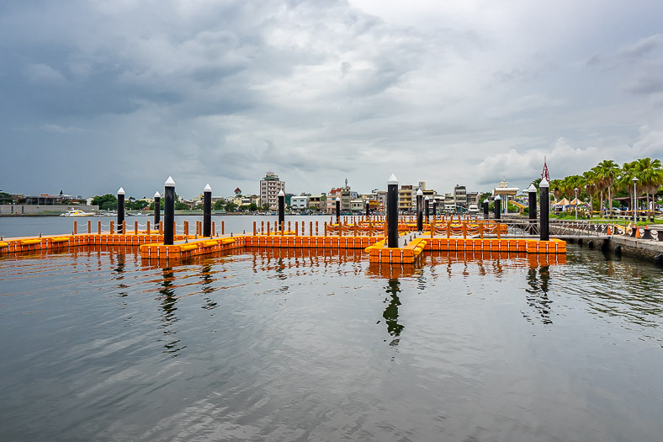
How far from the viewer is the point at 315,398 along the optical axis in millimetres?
7402

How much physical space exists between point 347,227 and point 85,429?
3679 centimetres

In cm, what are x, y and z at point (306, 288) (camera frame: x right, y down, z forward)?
(-99, 272, 1813)

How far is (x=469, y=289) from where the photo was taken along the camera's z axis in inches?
706

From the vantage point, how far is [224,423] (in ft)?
21.5

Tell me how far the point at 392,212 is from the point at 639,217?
54662 millimetres

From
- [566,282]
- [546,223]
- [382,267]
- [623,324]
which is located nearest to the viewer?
[623,324]

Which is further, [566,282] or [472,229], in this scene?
[472,229]

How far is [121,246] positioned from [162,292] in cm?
2081

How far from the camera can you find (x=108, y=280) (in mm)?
19620

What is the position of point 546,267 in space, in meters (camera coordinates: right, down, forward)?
(12.07, 2.63, 25.02)

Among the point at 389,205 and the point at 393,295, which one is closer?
the point at 393,295

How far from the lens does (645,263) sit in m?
26.3

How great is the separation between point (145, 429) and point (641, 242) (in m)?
32.6

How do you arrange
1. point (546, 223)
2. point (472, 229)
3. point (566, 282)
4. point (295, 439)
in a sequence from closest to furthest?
point (295, 439)
point (566, 282)
point (546, 223)
point (472, 229)

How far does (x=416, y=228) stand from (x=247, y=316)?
4023 cm

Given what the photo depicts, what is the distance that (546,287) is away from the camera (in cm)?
1849

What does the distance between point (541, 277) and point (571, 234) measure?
22.5m

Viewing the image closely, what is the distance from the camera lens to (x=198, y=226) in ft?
135

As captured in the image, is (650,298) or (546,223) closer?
(650,298)

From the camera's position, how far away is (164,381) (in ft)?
26.7

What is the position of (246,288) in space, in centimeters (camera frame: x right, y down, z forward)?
(-337, 269, 1795)

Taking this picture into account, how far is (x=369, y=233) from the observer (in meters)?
37.7
